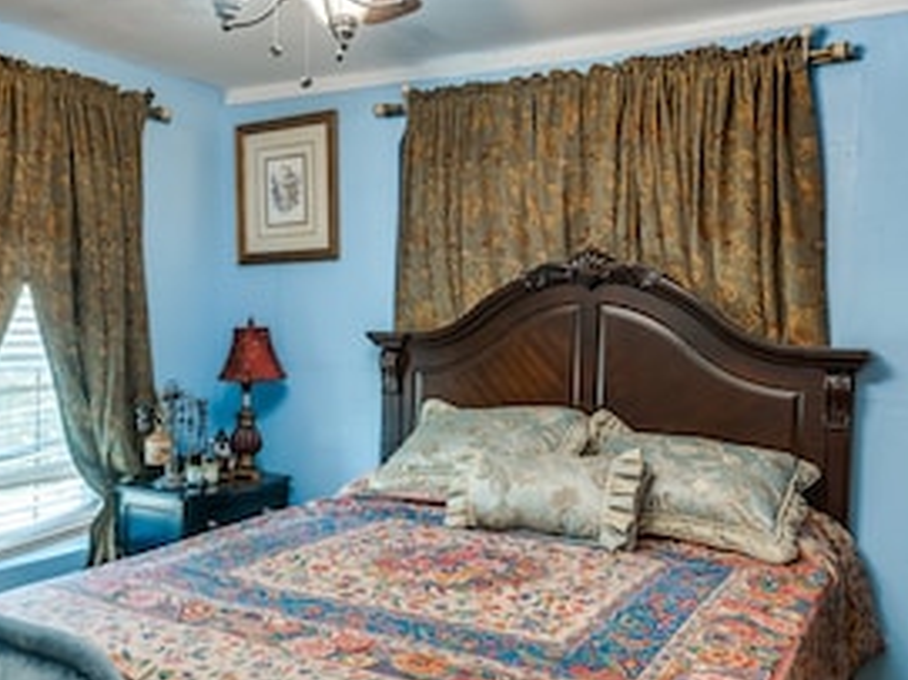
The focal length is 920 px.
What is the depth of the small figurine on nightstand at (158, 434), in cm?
386.0
